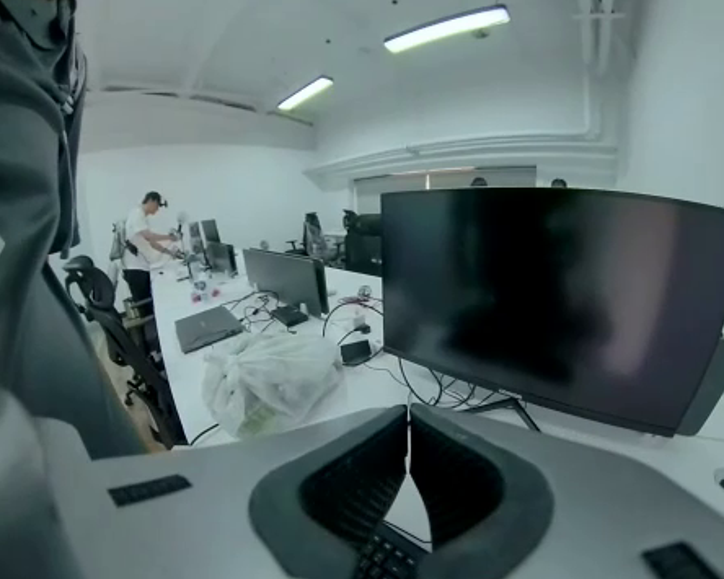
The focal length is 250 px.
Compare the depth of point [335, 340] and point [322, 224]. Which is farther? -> point [322, 224]
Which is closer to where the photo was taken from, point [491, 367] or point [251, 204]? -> point [491, 367]
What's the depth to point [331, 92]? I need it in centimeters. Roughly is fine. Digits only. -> 349
